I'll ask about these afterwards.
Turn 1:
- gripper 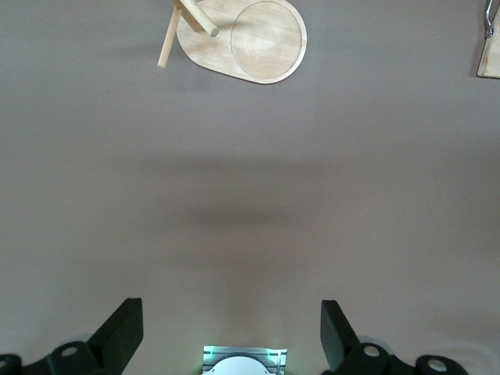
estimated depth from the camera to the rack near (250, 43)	0.497 meters
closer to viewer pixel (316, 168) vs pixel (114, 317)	Pixel (114, 317)
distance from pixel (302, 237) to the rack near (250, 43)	0.373 meters
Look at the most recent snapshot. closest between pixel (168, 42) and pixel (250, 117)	Pixel (168, 42)
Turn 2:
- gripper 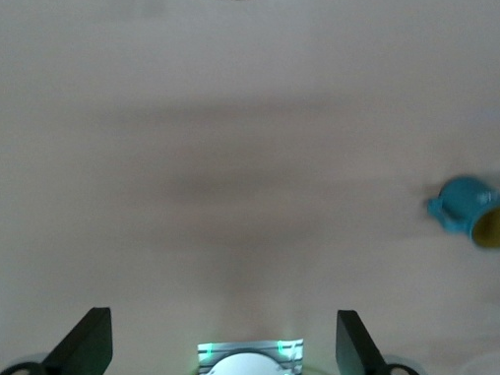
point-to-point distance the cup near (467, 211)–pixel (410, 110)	0.164 meters
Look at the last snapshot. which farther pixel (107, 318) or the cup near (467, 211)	The cup near (467, 211)
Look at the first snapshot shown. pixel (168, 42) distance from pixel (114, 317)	0.344 meters
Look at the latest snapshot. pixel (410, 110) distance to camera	0.545 meters
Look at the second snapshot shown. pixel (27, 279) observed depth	0.638 meters
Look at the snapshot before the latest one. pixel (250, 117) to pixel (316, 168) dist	0.157 meters
